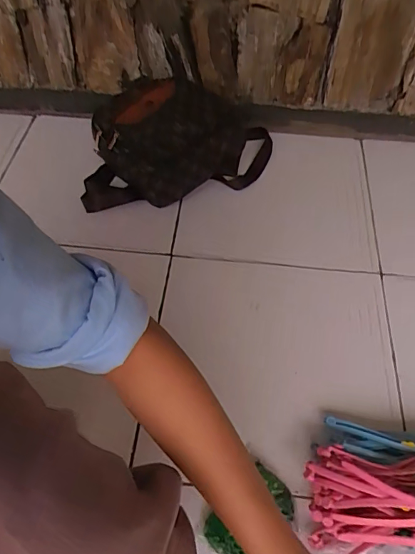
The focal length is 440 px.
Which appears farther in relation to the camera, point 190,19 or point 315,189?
point 315,189

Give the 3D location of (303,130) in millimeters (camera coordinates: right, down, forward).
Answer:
(220, -337, 1004)

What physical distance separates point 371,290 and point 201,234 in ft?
1.166

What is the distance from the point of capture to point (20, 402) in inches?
15.33

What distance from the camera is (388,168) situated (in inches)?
39.85

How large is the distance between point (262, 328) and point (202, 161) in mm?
342

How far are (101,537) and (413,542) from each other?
0.418 m

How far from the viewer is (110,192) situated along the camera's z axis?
2.814ft

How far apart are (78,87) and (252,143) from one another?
408 mm

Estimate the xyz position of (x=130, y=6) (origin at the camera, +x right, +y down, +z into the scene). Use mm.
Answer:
(-150, -522, 845)

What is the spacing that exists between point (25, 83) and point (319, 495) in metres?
0.996

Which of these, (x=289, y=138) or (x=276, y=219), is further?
(x=289, y=138)

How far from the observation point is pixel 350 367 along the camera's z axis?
2.585 feet

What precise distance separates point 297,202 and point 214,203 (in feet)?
0.604

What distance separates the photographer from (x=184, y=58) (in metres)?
0.904

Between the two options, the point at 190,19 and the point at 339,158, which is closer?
the point at 190,19

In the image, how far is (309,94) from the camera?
94.4 centimetres

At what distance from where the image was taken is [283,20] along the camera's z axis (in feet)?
2.702

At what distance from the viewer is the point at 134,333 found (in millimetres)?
295

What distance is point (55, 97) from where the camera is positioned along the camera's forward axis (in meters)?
0.996

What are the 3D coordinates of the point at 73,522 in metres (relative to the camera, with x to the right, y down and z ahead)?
(-0.073, 0.133, 0.237)
